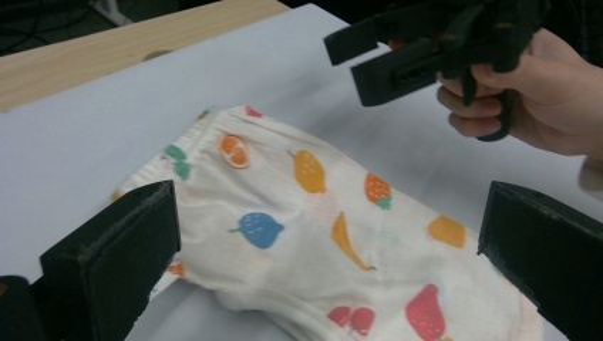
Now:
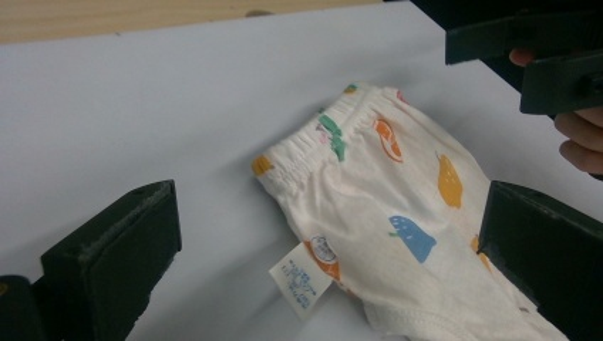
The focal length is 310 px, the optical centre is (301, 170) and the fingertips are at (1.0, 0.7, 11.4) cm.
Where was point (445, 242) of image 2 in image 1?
[295, 226]
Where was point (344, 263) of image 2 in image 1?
[186, 262]
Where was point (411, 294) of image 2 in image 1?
[238, 276]
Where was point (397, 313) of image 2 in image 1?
[228, 293]
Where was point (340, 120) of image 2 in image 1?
[187, 145]
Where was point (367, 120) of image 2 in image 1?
[212, 139]
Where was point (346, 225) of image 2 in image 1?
[188, 231]
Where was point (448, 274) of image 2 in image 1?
[290, 254]
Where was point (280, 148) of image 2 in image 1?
[127, 182]
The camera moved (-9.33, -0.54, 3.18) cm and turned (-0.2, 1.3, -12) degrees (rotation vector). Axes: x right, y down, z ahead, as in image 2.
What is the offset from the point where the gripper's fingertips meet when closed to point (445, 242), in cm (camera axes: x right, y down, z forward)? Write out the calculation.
In image 1: (295, 226)
Lens distortion: small
Without the rotation = (295, 226) rotated by (0.2, -1.3, 12) degrees = (277, 222)
Disparity in x = 277 - 445 = -168 px
Pixels from centre = 277 - 301 = -24 px
Depth = (focal length · move right - pixels from centre · move ahead) / disparity = (310 · (-9.33) - (-24) · 3.18) / (-168) = (-2892.3 - (-76.32)) / (-168) = -2815.98 / (-168) = 16.8 cm
Right of the camera = (x - centre x) · depth / focal length = (445 - 301) · 16.8 / 310 = 7.8 cm
Down from the camera = (y - centre y) · depth / focal length = (242 - 170) · 16.8 / 310 = 3.9 cm
Offset = (right, down, depth) - fingertips = (7.8, 3.9, 16.8) - (1.0, 0.7, 11.4) = (6.8, 3.2, 5.4) cm
Between the fingers? no
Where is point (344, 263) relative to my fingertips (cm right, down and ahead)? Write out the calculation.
In image 1: (186, 262)
Lens distortion: small
Without the rotation = (186, 262) rotated by (0.2, -1.3, 12) degrees = (161, 235)
Disparity in x = 161 - 344 = -183 px
Pixels from centre = 161 - 301 = -140 px
Depth = (focal length · move right - pixels from centre · move ahead) / disparity = (310 · (-9.33) - (-140) · 3.18) / (-183) = (-2892.3 - (-445.2)) / (-183) = -2447.1 / (-183) = 13.4 cm
Right of the camera = (x - centre x) · depth / focal length = (344 - 301) · 13.4 / 310 = 1.9 cm
Down from the camera = (y - centre y) · depth / focal length = (263 - 170) · 13.4 / 310 = 4.0 cm
Offset = (right, down, depth) - fingertips = (1.9, 4.0, 13.4) - (1.0, 0.7, 11.4) = (0.9, 3.3, 2.0) cm
Between the fingers? no
